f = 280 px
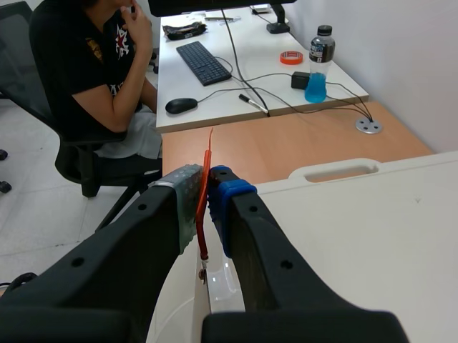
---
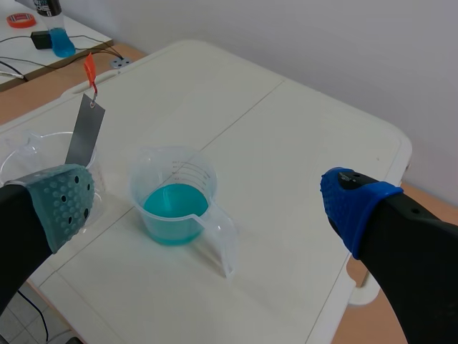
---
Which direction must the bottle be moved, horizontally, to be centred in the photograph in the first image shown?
Left
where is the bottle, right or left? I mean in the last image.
Left
